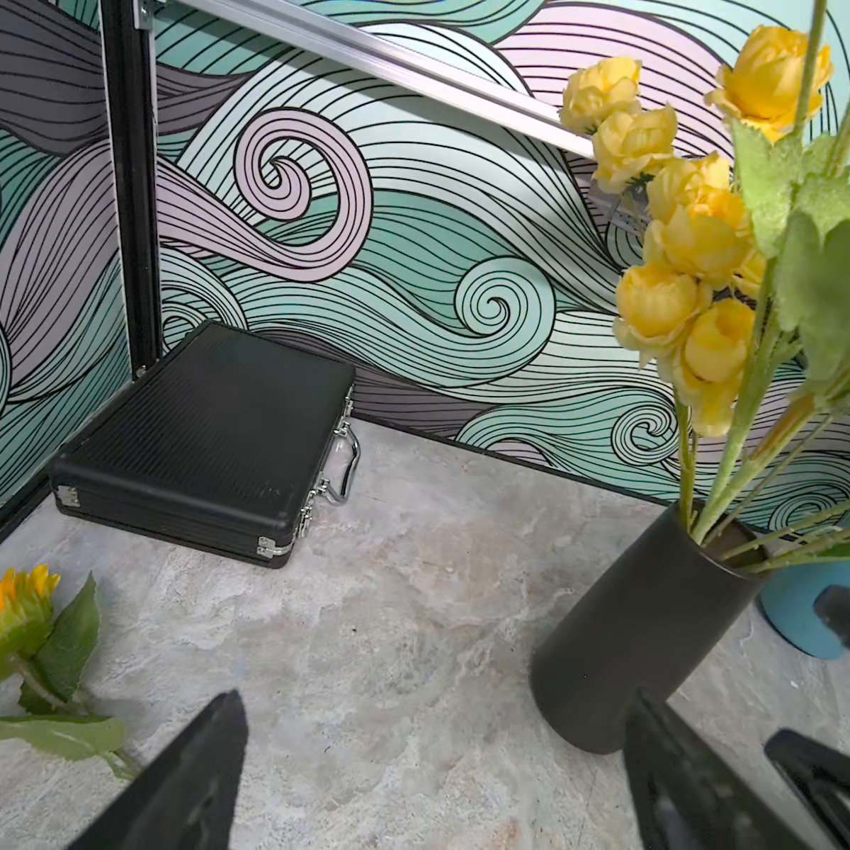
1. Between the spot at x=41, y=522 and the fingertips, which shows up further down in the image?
The fingertips
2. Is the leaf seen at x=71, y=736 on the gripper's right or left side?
Left
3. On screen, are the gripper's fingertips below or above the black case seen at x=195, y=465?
Below
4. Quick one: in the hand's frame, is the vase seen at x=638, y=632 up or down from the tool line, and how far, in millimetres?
190 millimetres down
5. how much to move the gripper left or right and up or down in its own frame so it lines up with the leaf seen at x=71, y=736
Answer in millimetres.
224 millimetres left and 201 millimetres down
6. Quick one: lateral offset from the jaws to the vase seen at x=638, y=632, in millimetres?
150 millimetres right
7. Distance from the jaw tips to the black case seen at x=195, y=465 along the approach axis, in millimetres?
Approximately 318 millimetres
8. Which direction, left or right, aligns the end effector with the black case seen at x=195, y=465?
Left
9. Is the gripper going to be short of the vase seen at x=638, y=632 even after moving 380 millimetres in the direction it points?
No
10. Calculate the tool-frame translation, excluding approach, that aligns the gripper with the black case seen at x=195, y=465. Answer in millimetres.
220 millimetres left and 134 millimetres down
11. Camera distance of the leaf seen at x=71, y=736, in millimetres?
Approximately 294 millimetres
